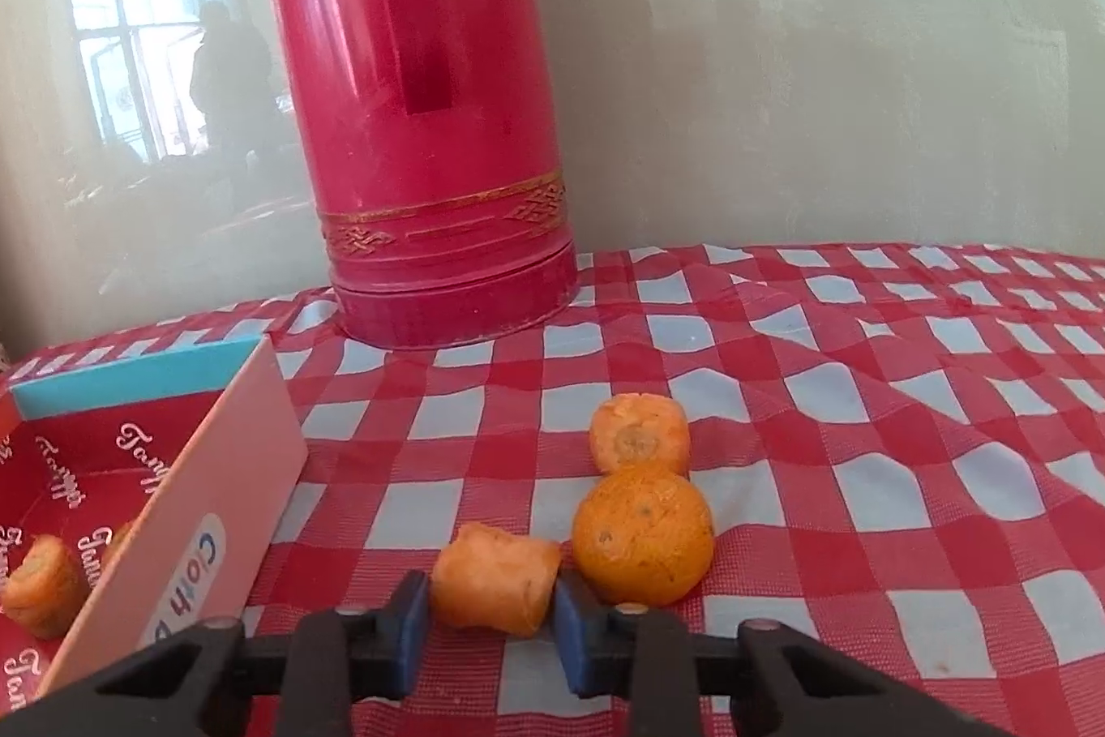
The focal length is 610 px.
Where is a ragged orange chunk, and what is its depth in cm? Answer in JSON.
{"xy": [494, 578], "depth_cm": 13.3}
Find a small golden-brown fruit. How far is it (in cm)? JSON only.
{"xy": [643, 530], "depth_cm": 14.7}
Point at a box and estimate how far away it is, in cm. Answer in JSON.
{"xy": [75, 453], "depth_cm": 25.5}
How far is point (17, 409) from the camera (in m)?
0.239
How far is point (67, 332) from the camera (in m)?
0.519
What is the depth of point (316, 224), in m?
0.440
